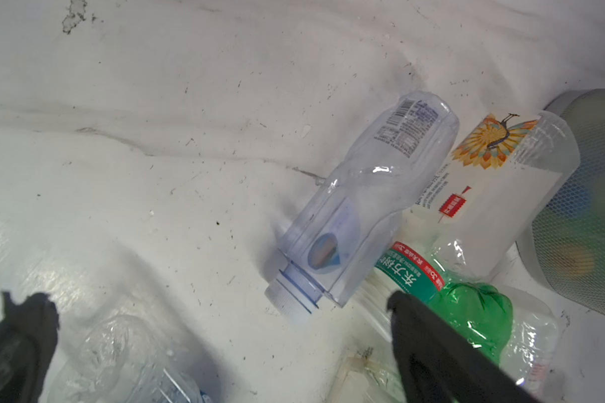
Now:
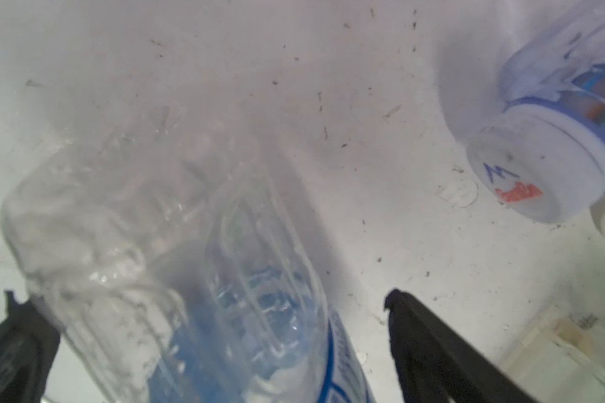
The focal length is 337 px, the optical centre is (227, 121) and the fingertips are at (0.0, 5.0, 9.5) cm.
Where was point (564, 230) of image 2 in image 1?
[338, 308]
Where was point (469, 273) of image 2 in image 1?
[295, 348]
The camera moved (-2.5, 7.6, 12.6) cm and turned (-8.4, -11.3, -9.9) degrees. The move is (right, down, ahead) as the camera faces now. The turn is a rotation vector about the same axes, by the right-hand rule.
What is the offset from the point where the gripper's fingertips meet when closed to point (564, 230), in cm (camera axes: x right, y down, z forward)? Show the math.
Same point in image 1: (338, 308)
Lens distortion: small
Corrected for the turn = (338, 308) rotated by (8.4, 11.3, 9.9) degrees = (375, 281)
Shift in x = 375 - 564 = -189 px
Pixels from centre = 375 - 227 = 148 px
Depth = (focal length * move right - pixels from centre * move ahead) / shift = (337 * (-2.5) - 148 * 12.6) / (-189) = (-842.5 - 1864.8) / (-189) = -2707.3 / (-189) = 14.3 cm
Right of the camera ≈ 14.4 cm
Down from the camera ≈ 4.3 cm
Offset = (right, down, depth) - fingertips = (14.4, 4.3, 14.3) - (0.0, 5.0, 9.5) = (14.4, -0.7, 4.8) cm
Would the fingertips close on that exact spot? no
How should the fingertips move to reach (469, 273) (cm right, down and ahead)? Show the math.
Same point in image 1: (295, 348)
Lens distortion: small
Corrected for the turn = (295, 348) rotated by (8.4, 11.3, 9.9) degrees = (323, 304)
Shift in x = 323 - 469 = -146 px
Pixels from centre = 323 - 227 = 96 px
Depth = (focal length * move right - pixels from centre * move ahead) / shift = (337 * (-2.5) - 96 * 12.6) / (-146) = (-842.5 - 1209.6) / (-146) = -2052.1 / (-146) = 14.1 cm
Right of the camera ≈ 10.2 cm
Down from the camera ≈ 5.9 cm
Offset = (right, down, depth) - fingertips = (10.2, 5.9, 14.1) - (0.0, 5.0, 9.5) = (10.2, 0.9, 4.6) cm
Would the fingertips close on that exact spot? no
